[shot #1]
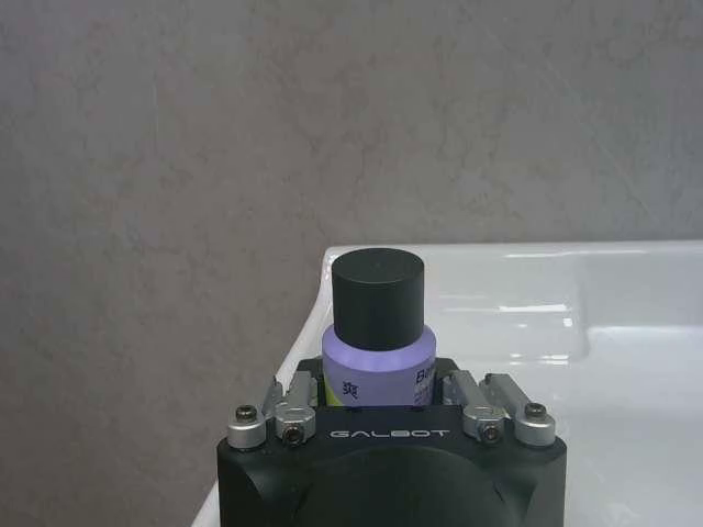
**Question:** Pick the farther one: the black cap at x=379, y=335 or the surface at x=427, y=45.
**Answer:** the surface at x=427, y=45

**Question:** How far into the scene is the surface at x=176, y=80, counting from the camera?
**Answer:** 14.7 in

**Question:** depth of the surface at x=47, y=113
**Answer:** 15.9 in

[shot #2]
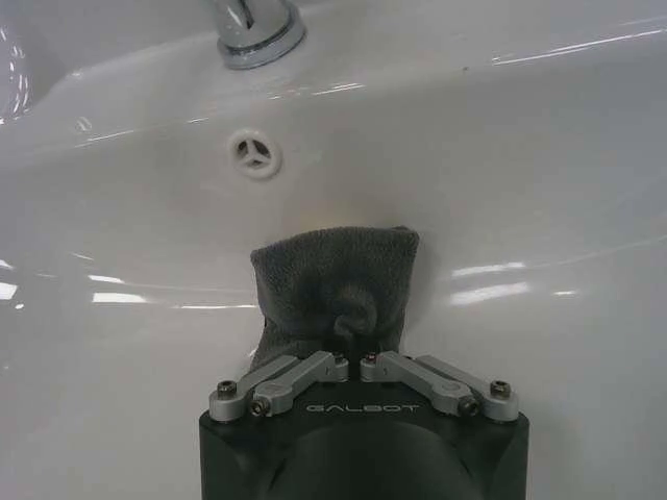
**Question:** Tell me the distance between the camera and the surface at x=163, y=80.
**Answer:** 9.3 in

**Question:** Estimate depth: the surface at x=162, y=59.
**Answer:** 10.0 in

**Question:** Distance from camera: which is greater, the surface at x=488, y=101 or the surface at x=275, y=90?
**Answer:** the surface at x=275, y=90

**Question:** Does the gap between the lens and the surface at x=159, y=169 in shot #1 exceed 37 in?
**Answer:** no

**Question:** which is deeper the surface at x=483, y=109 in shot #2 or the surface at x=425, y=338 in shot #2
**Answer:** the surface at x=425, y=338 in shot #2

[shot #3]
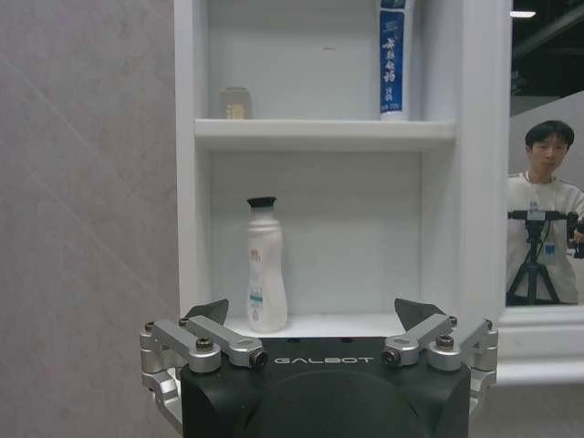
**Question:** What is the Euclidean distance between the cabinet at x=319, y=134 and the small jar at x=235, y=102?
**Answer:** 3.9 in

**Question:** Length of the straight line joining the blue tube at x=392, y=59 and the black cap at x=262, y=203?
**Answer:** 8.9 in

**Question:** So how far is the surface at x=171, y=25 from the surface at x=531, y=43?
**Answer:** 16.0 in

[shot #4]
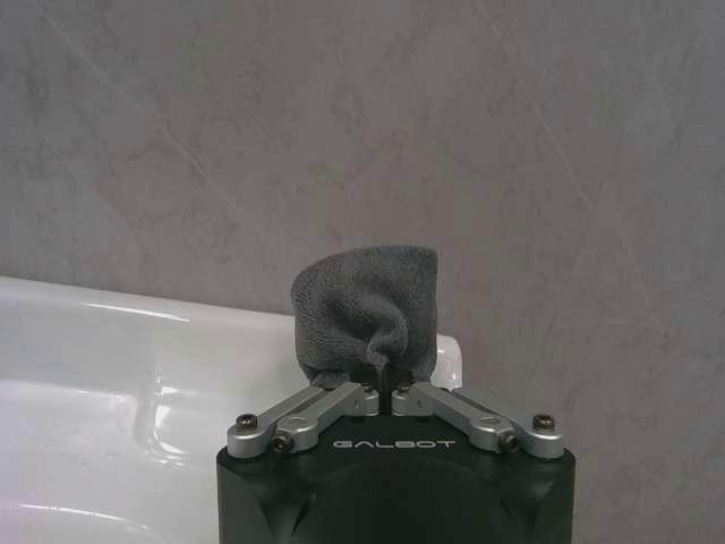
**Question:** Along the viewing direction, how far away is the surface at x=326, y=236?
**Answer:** 12.3 in

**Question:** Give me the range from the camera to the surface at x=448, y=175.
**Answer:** 11.9 in

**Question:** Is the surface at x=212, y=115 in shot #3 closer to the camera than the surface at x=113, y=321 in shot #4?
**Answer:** no

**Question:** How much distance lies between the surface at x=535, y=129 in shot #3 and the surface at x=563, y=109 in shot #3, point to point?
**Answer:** 1.6 in

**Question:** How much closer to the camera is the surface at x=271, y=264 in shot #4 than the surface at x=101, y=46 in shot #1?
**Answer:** 2.2 in

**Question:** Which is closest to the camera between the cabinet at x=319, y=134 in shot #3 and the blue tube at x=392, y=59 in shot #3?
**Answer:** the cabinet

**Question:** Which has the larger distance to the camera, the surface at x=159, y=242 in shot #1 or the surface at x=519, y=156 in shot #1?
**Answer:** the surface at x=159, y=242 in shot #1

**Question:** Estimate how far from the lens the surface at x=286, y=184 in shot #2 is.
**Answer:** 8.4 in

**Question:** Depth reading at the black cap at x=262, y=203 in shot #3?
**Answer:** 14.9 in

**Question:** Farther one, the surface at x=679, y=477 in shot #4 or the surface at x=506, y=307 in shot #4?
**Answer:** the surface at x=679, y=477 in shot #4

